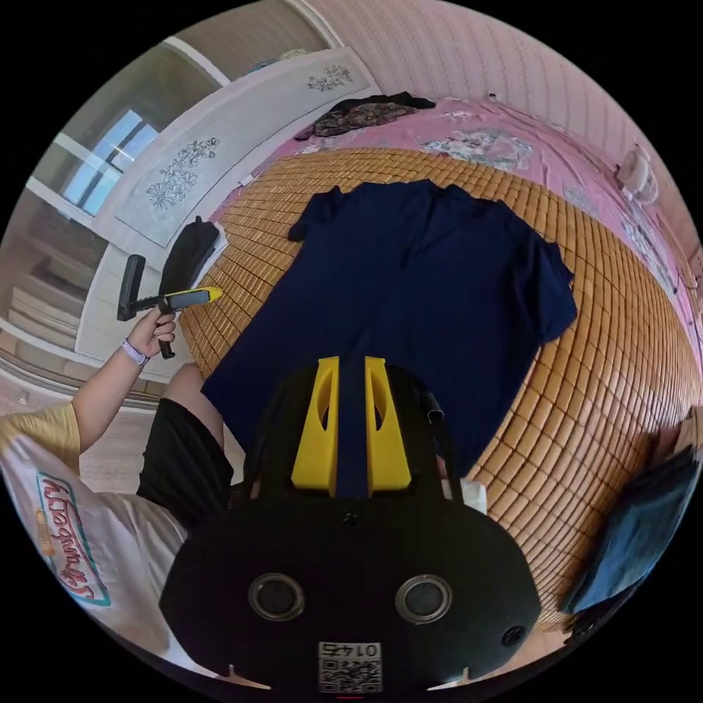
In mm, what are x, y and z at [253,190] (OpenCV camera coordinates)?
(-367, -612, 547)

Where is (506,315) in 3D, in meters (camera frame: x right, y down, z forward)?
(0.189, -0.053, 0.208)

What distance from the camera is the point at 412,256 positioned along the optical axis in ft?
0.879

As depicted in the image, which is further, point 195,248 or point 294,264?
point 195,248

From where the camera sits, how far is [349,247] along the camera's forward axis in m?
0.303

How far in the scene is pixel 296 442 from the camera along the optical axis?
2.73 inches

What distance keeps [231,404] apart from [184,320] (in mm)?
372

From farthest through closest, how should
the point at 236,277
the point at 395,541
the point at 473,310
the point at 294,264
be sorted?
the point at 236,277 → the point at 294,264 → the point at 473,310 → the point at 395,541

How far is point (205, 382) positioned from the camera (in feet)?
1.132

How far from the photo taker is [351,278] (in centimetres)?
29.1

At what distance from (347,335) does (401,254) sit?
14.4cm

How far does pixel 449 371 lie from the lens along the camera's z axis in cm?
21.9

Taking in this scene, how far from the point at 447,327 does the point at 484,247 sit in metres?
0.143

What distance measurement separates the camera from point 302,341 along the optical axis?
0.961 feet

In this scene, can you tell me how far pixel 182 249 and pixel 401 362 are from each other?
65.5 centimetres

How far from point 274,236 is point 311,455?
1.591 feet

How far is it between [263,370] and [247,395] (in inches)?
2.03

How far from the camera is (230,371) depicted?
1.078 ft

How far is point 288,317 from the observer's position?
311mm

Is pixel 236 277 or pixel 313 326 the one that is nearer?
pixel 313 326

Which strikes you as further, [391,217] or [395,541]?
[391,217]

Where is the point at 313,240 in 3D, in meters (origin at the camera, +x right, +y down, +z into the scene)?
(-0.072, -0.213, 0.332)

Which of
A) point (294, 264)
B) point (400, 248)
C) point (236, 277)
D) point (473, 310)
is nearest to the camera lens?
point (473, 310)
